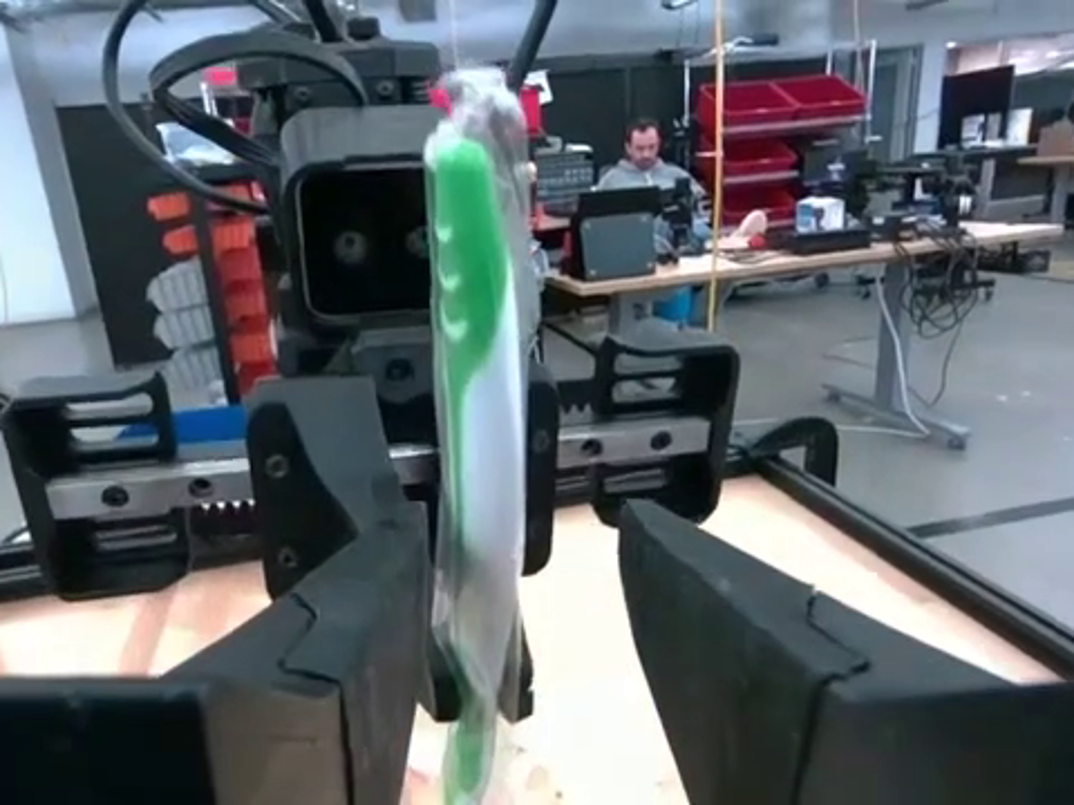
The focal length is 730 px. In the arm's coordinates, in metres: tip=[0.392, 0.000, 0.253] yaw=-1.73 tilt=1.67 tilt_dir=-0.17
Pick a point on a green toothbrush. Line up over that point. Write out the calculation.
Green toothbrush: at (475, 302)
Spot straight below the gripper: (529, 629)
Gap right in the picture ≈ -0.003 m
Gap up in the picture ≈ 0.006 m
Picture right, in the arm's axes = (cos(yaw), sin(yaw)) = (cos(-1.73), sin(-1.73)) = (-0.159, -0.987)
Picture up, in the arm's axes = (-sin(yaw), cos(yaw)) = (0.987, -0.159)
Move = gap right × picture right + gap up × picture up = -0.003 × (-0.159, -0.987) + 0.006 × (0.987, -0.159) = (0.006, 0.002) m
Target = tip + move = (0.392, 0.000) + (0.006, 0.002) = (0.398, 0.002) m
Length of the move = √(0.006² + 0.002²) = 0.006 m
Lined up before the move (within 0.02 m)? 0.006 < 0.02, so yes
